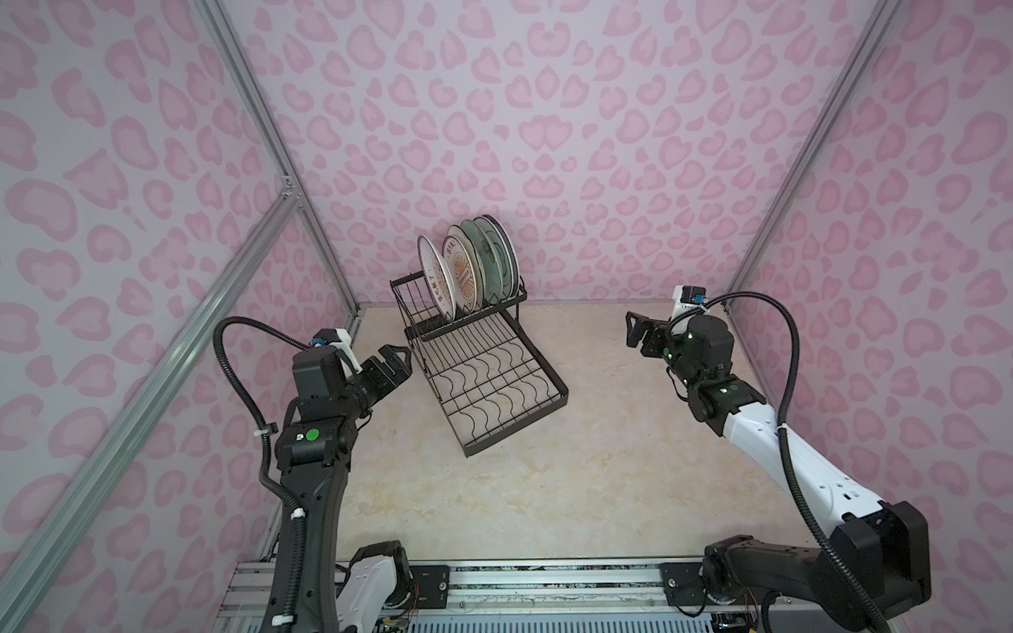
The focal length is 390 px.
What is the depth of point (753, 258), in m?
1.117
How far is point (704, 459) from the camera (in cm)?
91.1
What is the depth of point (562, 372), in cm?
107.1
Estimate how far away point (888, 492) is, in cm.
74.6
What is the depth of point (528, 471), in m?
0.897
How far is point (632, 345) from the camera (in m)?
0.748
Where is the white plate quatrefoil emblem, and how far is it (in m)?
(507, 288), 0.884 m
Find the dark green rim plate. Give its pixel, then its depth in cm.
(516, 274), 85.6 cm
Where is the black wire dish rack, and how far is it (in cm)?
(500, 381), 103.5 cm
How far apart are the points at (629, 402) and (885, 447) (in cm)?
49.3
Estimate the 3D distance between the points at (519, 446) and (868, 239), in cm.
84.0
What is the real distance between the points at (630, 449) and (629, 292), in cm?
52.2
